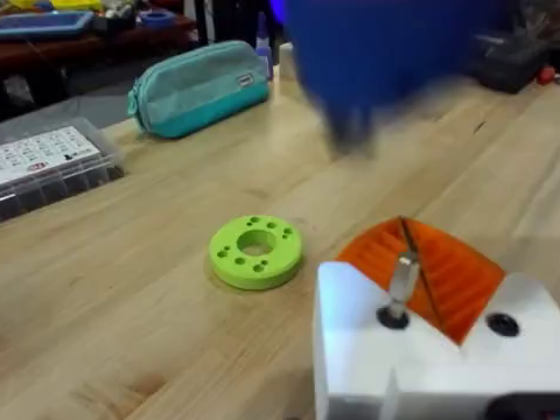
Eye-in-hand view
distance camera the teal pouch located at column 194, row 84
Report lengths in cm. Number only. 62.7
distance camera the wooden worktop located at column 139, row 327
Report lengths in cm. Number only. 35.4
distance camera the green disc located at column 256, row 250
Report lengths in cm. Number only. 42.2
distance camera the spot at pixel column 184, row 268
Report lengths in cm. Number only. 40.9
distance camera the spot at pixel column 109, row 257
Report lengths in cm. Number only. 42.4
